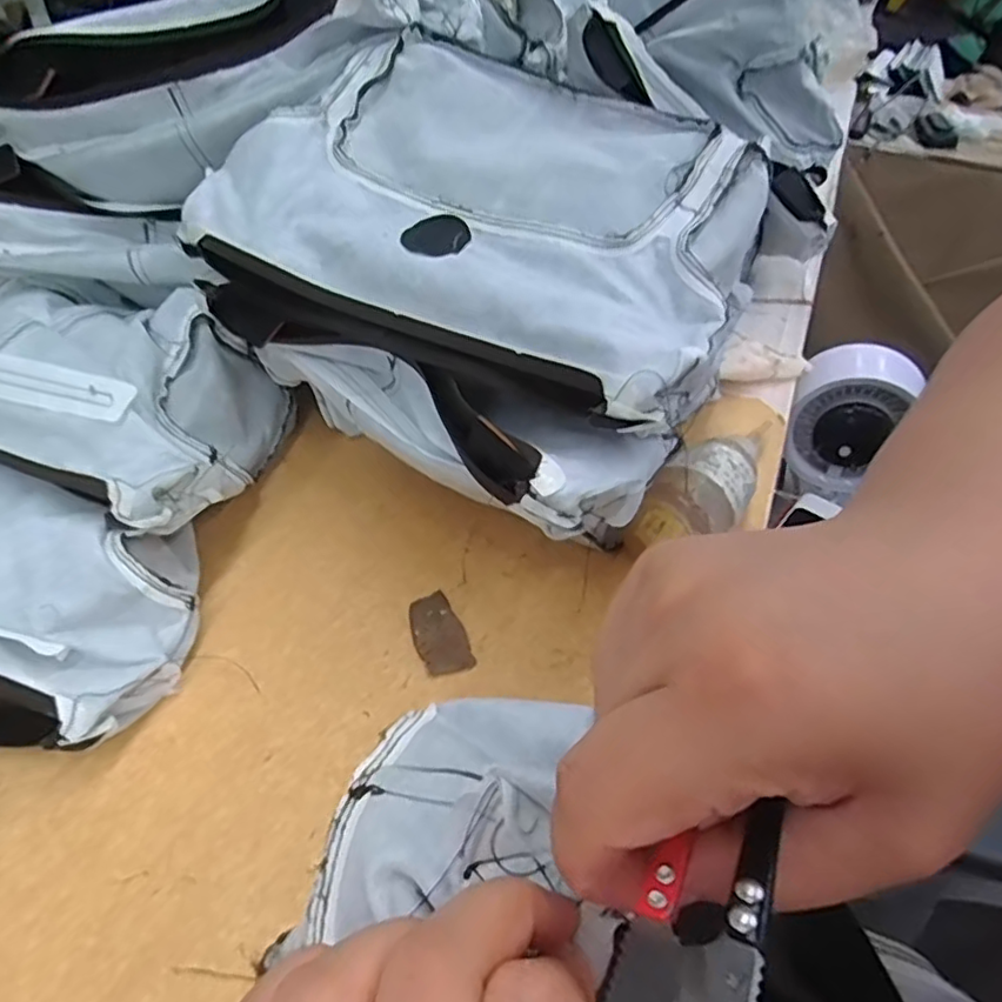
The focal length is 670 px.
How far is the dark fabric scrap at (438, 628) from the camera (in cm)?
40.0
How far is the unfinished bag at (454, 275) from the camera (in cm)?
42.5
